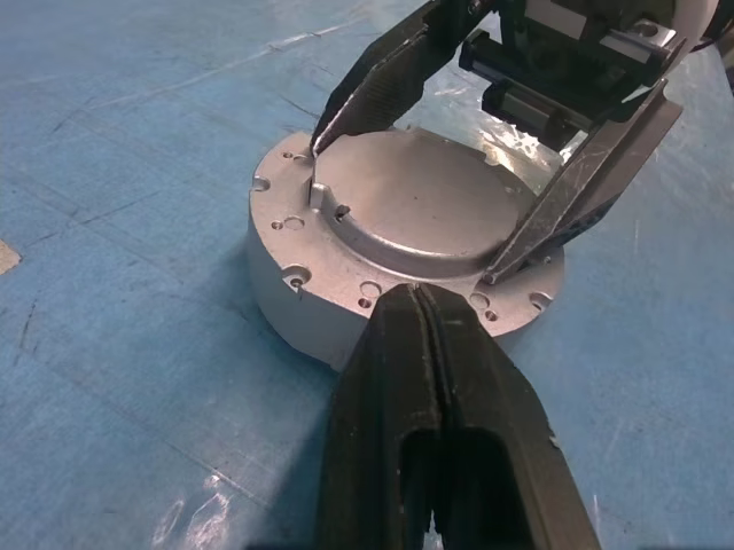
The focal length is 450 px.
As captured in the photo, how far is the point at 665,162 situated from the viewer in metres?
0.272

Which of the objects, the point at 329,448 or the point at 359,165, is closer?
the point at 329,448

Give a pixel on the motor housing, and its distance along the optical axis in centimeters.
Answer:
(296, 324), 11.2 centimeters

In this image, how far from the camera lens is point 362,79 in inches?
5.12

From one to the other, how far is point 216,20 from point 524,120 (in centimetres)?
18.3

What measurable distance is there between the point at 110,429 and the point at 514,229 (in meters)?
0.107

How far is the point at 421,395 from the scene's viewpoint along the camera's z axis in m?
0.062

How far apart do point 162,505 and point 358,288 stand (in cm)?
6.3

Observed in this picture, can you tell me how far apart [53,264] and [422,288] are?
4.11 inches

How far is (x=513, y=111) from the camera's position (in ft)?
0.487

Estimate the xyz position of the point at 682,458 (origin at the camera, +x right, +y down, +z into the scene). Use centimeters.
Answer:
(9.7, 5.6, 13.7)

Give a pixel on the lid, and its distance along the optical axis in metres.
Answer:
(424,213), 0.118 metres

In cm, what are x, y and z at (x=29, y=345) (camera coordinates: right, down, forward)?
(-8.3, 1.7, 10.9)

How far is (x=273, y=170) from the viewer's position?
0.127m

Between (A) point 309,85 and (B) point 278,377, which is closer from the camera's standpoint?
(B) point 278,377

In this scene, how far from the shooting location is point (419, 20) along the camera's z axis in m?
0.136

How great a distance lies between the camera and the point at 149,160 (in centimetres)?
15.9

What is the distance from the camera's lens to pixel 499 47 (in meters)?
0.145

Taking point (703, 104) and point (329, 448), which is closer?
point (329, 448)
